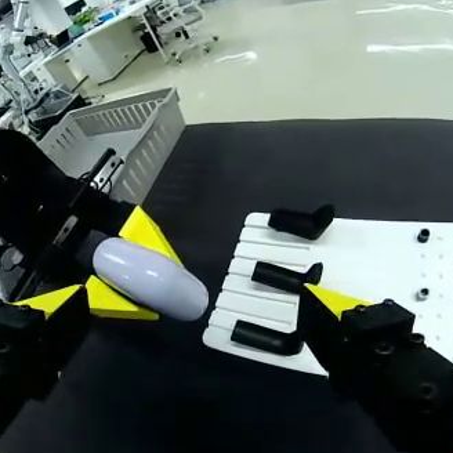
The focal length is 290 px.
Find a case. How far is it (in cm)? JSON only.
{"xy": [152, 278], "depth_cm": 11.3}
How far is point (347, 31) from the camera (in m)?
2.181
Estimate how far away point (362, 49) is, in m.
1.897
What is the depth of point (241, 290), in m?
0.276
